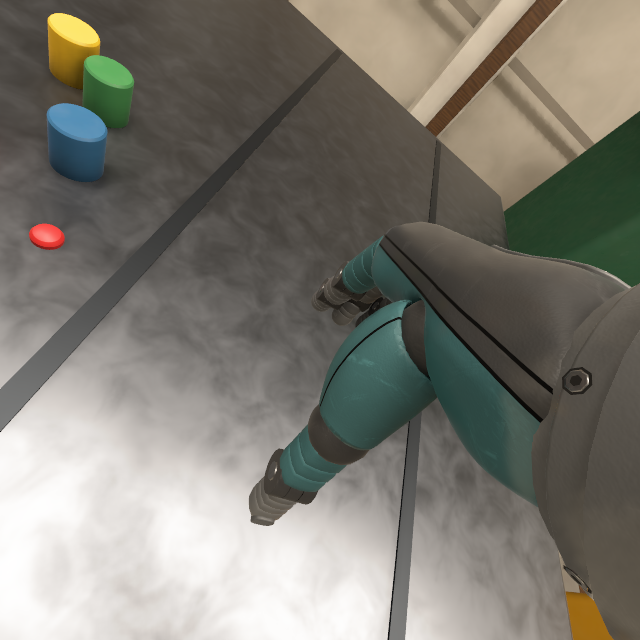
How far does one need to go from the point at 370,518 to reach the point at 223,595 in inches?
7.90

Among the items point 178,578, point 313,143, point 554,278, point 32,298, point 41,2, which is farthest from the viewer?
point 313,143

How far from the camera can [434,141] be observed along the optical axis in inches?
51.65

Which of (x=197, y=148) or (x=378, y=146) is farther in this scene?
(x=378, y=146)

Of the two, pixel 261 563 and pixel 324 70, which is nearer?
pixel 261 563

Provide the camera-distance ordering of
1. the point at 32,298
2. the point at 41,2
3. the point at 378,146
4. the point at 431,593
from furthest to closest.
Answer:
the point at 378,146 > the point at 41,2 > the point at 431,593 > the point at 32,298

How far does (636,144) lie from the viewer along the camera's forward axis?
1542mm

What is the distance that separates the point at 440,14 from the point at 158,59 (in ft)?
10.889

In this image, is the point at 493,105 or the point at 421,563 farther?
the point at 493,105

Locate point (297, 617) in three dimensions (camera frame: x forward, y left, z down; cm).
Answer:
(36.0, 2.3, 31.0)

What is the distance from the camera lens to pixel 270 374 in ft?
1.555

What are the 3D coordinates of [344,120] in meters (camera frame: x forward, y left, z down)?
(0.970, -0.069, -0.560)

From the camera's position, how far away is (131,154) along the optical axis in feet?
1.698

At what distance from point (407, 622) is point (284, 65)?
1183 mm

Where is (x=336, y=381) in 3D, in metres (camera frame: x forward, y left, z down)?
(0.101, -0.005, 0.018)

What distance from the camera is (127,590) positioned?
0.986ft

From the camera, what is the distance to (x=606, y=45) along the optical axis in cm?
277.8

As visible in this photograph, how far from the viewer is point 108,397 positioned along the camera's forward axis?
35.9 centimetres

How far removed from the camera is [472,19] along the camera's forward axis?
2707 mm

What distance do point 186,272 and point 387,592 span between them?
483 mm

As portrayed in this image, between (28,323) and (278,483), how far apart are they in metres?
0.365

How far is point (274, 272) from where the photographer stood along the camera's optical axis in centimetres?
56.4

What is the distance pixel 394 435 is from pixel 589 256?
1.475 m
